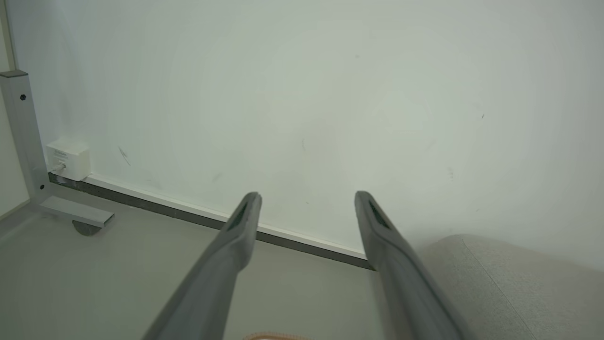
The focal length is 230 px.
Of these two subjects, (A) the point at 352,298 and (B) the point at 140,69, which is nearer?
(B) the point at 140,69

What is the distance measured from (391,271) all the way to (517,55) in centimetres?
71.4

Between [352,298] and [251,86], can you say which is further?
[352,298]

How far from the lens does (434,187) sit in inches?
26.54

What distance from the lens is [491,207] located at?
27.74 inches

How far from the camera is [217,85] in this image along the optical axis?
54.8 centimetres

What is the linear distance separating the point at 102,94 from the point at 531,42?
1028 mm

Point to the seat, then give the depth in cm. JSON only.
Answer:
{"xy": [509, 288], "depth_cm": 44.5}

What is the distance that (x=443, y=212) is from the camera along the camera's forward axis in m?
0.718

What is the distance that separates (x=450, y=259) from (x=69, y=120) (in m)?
1.055

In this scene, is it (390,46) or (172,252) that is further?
(172,252)

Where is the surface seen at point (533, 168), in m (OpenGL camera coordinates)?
(0.671, 0.034, -0.637)

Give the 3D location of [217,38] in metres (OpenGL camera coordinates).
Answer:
(-0.188, 0.315, -0.502)

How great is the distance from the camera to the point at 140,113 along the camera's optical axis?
58.1cm

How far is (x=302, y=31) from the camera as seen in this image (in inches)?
19.47

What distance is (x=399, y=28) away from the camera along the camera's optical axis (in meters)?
0.487

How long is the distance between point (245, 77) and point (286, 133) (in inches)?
6.51

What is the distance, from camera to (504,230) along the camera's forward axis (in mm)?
750
